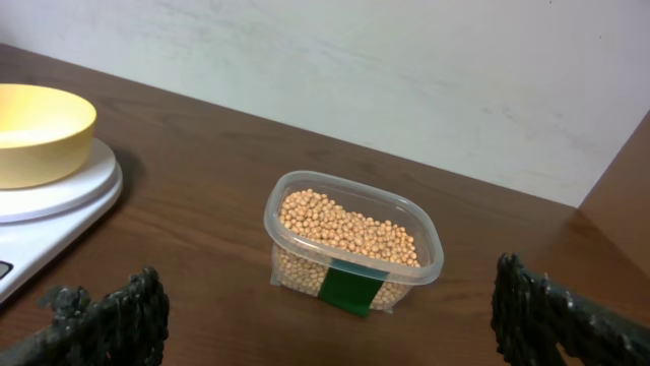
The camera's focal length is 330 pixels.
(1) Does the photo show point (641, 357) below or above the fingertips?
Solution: below
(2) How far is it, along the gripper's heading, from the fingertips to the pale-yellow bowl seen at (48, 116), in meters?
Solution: 0.239m
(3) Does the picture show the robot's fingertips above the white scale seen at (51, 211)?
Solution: no
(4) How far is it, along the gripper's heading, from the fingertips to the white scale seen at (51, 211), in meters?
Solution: 0.156m
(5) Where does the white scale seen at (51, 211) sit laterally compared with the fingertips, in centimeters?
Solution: left: 21.9cm
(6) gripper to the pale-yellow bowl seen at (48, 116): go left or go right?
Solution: left
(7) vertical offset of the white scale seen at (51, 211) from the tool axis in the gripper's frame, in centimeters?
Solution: down: 6.1cm
